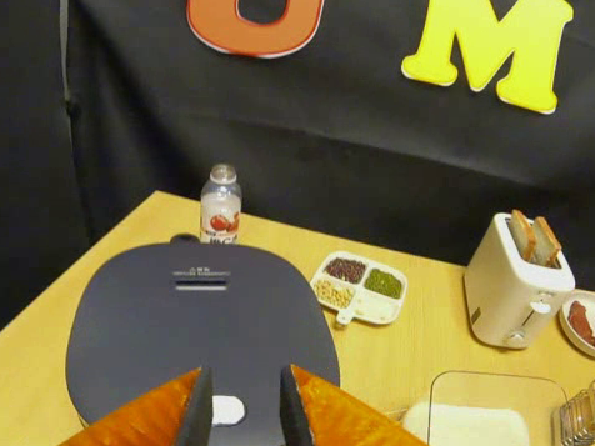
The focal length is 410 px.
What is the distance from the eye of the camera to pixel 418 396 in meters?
0.458

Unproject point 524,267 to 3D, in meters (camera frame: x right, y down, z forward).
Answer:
(0.321, 0.075, 0.494)

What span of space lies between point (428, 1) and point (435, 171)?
38.0cm

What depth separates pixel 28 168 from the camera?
2.360ft

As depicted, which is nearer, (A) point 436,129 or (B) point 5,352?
(B) point 5,352

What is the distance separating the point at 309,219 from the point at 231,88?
34.7 cm

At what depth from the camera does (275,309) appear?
1.117ft

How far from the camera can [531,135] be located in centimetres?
68.6

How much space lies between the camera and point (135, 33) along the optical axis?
67.9 cm

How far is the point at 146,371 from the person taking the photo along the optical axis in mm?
265

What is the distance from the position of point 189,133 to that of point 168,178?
0.453 feet

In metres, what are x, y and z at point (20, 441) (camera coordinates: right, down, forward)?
(-0.293, 0.281, 0.291)

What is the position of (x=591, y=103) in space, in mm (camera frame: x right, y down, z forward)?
(623, -268, 625)

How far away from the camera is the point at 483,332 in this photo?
54.8 cm

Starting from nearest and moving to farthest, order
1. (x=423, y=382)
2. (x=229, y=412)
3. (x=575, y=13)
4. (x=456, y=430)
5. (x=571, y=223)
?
(x=229, y=412)
(x=456, y=430)
(x=423, y=382)
(x=575, y=13)
(x=571, y=223)

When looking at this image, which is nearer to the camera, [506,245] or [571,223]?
[506,245]

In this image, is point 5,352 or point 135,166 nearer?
point 5,352

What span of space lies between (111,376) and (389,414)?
0.337 m

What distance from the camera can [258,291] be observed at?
14.04 inches

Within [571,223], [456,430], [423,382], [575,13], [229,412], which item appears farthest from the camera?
[571,223]

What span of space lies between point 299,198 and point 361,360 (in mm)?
424

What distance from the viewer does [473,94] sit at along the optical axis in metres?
0.673

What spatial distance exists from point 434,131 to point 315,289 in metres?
0.408
